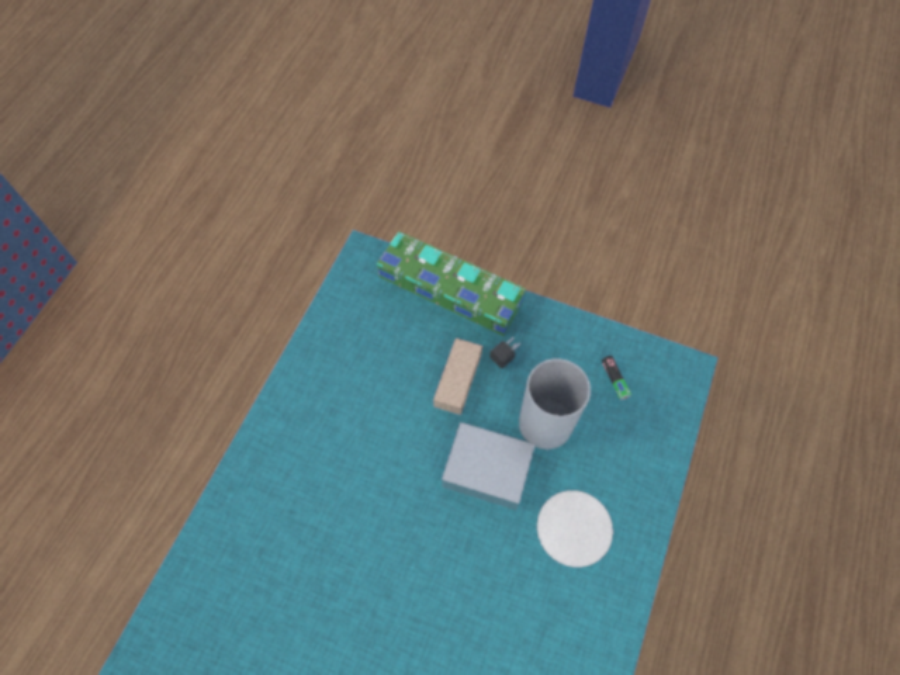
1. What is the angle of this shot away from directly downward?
27 degrees
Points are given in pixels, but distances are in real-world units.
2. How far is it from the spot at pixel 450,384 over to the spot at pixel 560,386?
15.4 centimeters
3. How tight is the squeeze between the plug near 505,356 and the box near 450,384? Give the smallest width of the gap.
1.3 centimeters
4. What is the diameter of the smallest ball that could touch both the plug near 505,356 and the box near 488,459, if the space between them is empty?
11.0 centimeters
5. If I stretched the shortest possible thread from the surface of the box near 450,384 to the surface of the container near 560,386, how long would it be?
8.1 centimeters
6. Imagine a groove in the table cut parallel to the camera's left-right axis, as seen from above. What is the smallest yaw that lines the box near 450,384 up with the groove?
72 degrees
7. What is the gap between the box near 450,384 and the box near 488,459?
2.6 centimeters
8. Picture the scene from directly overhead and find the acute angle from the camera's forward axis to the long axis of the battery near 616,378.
19 degrees
